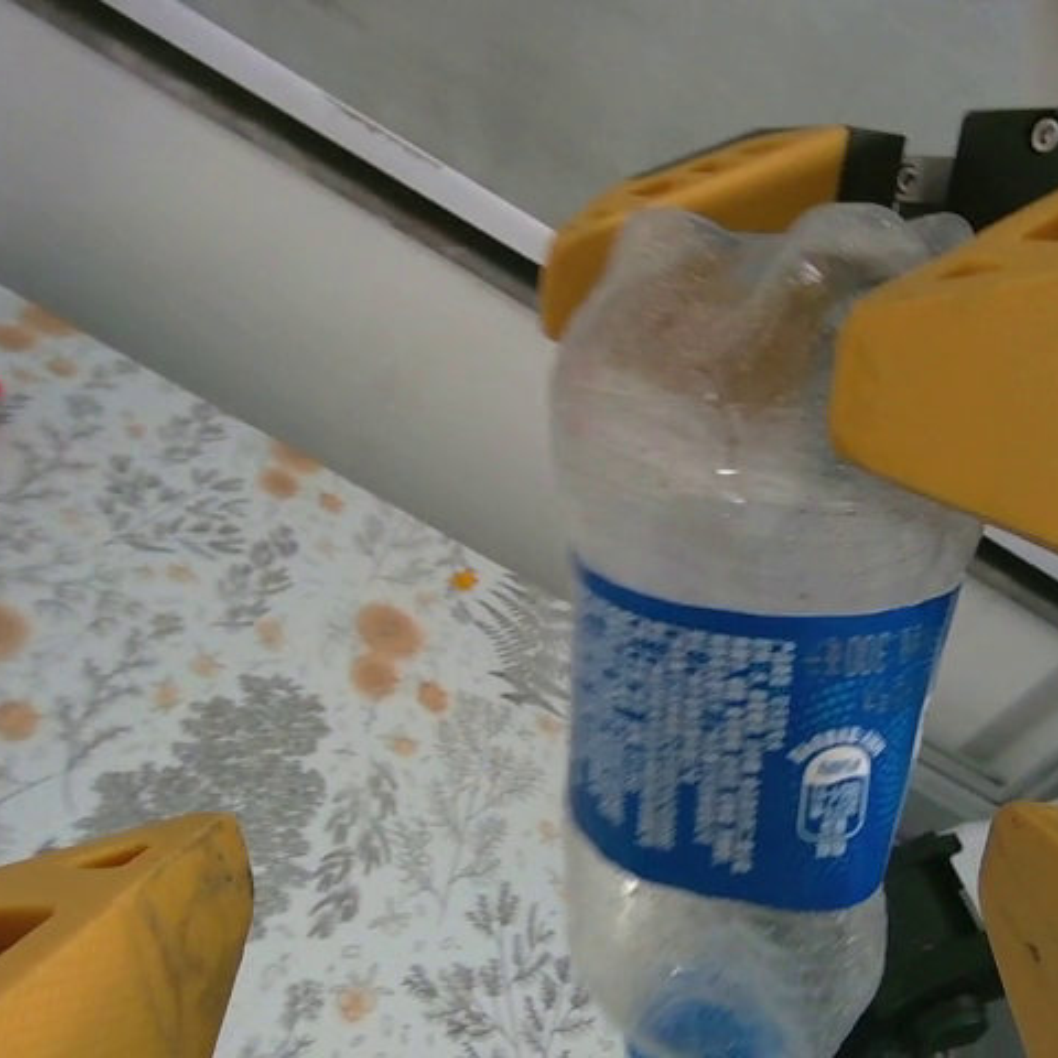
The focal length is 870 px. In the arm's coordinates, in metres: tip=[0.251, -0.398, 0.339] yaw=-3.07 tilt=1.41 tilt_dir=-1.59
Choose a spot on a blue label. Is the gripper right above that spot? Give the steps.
Blue label: at (752, 739)
Going straight down, the gripper lands: below the picture
Gap right in the picture: about 0.016 m
Gap up in the picture: about 0.017 m
Picture right, in the arm's axes = (cos(yaw), sin(yaw)) = (cos(-3.07), sin(-3.07)) = (-0.997, -0.072)
Picture up, in the arm's axes = (-sin(yaw), cos(yaw)) = (0.072, -0.997)
Move = gap right * picture right + gap up * picture up = 0.016 * (-0.997, -0.072) + 0.017 * (0.072, -0.997) = (-0.015, -0.018) m
Target = tip + move = (0.251, -0.398) + (-0.015, -0.018) = (0.236, -0.416) m
Length of the move = sqrt((-0.015)^2 + (-0.018)^2) = 0.023 m
Lined up (within 0.02 m)? 0.023 >= 0.02, so no
